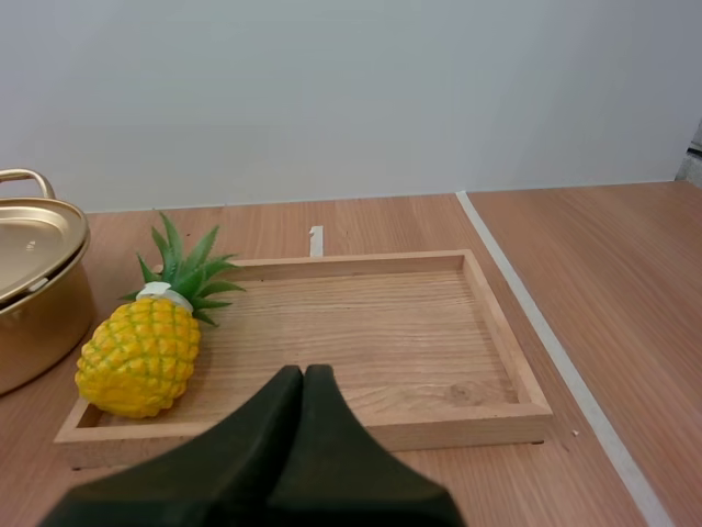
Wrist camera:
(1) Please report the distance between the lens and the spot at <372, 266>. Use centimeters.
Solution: 34.7 centimeters
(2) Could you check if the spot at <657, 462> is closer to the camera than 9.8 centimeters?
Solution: no
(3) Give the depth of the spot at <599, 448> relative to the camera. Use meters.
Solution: 0.230 meters
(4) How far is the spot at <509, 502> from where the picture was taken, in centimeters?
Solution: 20.8 centimeters
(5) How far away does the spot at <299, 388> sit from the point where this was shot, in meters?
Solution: 0.101 meters
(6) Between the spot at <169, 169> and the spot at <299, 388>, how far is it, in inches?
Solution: 16.5 inches
